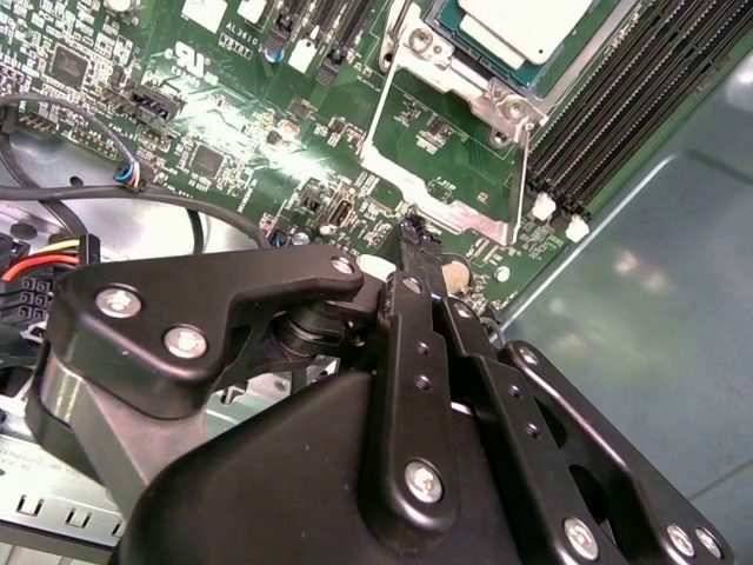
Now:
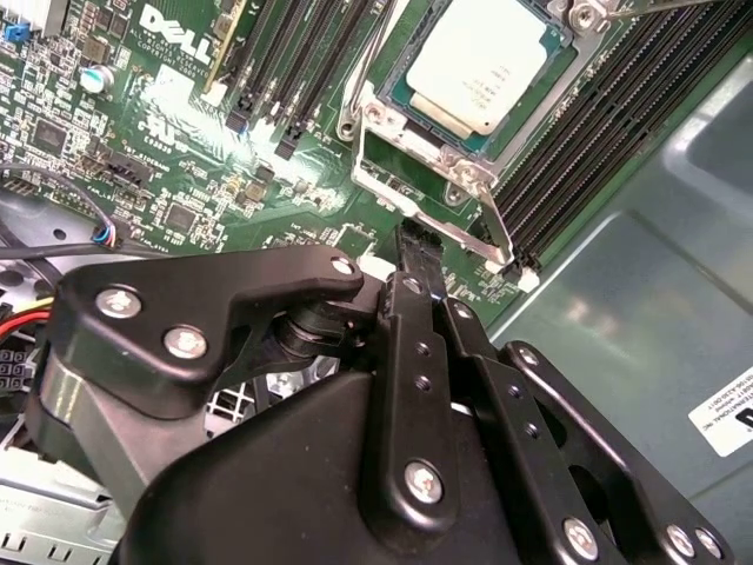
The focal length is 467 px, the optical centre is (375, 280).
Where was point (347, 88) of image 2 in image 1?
[392, 12]
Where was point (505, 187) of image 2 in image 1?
[555, 126]
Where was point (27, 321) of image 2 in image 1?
[45, 263]
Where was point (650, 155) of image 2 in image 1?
[710, 92]
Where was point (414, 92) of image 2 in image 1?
[465, 14]
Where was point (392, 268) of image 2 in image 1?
moved
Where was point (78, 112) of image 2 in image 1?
[100, 37]
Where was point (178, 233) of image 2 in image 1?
[204, 178]
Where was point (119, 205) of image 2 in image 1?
[142, 145]
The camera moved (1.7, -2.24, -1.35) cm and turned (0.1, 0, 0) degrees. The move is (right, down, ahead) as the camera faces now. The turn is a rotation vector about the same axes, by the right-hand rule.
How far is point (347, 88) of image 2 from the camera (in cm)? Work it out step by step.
Same point in image 1: (392, 12)
Lens distortion: small
With the camera's turn undone = (392, 12) rotated by (-0.1, 0, 0) degrees = (392, 13)
Parallax in y = 13 - 88 = -75 px
Pixels from centre = 13 - 280 = -267 px
Depth = (focal length * move down - pixels from centre * move ahead) / parallax = (467 * (-2.24) - (-267) * (-1.35)) / (-75) = (-1046.08 - 360.45) / (-75) = -1406.53 / (-75) = 18.8 cm
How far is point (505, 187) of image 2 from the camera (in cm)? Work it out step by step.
Same point in image 1: (555, 126)
Lens distortion: small
With the camera's turn undone = (555, 126) rotated by (-0.1, 0, 0) degrees = (555, 127)
Parallax in y = 127 - 187 = -60 px
Pixels from centre = 127 - 280 = -153 px
Depth = (focal length * move down - pixels from centre * move ahead) / parallax = (467 * (-2.24) - (-153) * (-1.35)) / (-60) = (-1046.08 - 206.55) / (-60) = -1252.63 / (-60) = 20.9 cm
